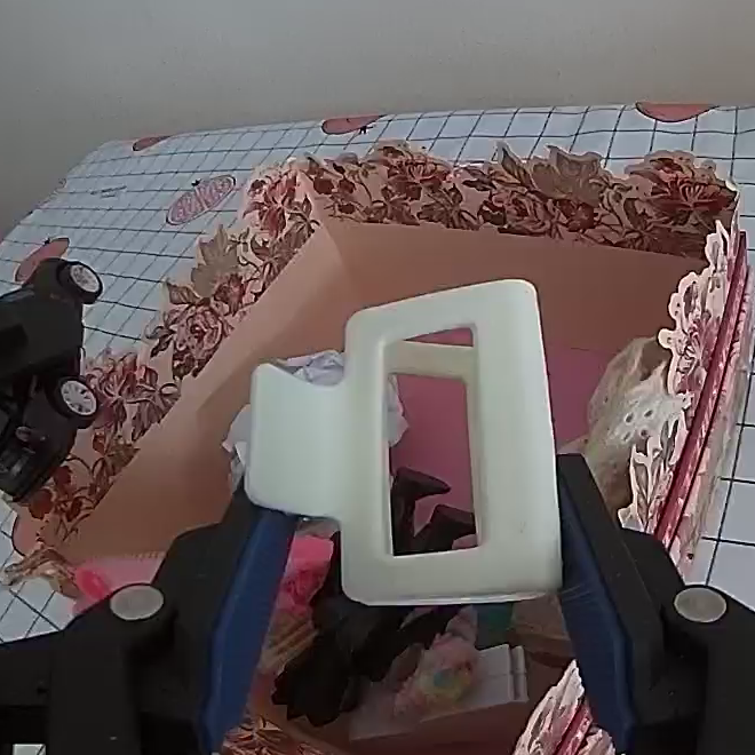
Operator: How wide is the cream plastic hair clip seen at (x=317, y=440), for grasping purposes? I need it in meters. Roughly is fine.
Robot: To grasp the cream plastic hair clip seen at (x=317, y=440), the gripper must open about 0.05m.
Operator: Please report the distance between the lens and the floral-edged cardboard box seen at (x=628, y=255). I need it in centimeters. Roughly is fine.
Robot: In this image, the depth of the floral-edged cardboard box seen at (x=628, y=255) is roughly 30cm.
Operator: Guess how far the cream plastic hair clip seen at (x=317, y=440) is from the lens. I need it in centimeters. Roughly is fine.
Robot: The z-distance from the camera to the cream plastic hair clip seen at (x=317, y=440) is 11cm.
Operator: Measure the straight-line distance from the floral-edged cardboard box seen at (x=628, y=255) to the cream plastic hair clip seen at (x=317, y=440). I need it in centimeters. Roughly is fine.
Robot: In the real scene, the floral-edged cardboard box seen at (x=628, y=255) and the cream plastic hair clip seen at (x=317, y=440) are separated by 22cm, point to point.
